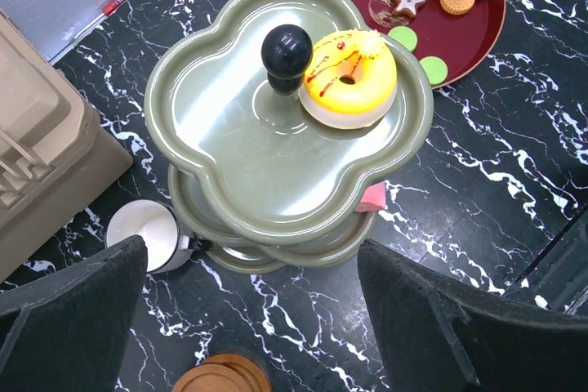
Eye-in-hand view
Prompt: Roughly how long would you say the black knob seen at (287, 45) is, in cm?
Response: End to end, the black knob seen at (287, 45) spans about 4.2 centimeters.

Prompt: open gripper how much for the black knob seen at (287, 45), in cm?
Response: The span of the black knob seen at (287, 45) from edge to edge is 2.6 centimeters.

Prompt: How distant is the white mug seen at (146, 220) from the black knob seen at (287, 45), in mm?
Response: From the black knob seen at (287, 45) to the white mug seen at (146, 220) it is 279 millimeters.

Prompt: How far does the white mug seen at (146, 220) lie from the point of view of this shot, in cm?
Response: Seen from the camera, the white mug seen at (146, 220) lies at a depth of 40.3 centimeters.

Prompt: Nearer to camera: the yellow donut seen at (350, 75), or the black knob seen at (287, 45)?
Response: In this photo, of the yellow donut seen at (350, 75) and the black knob seen at (287, 45), the one closer to the camera is the black knob.

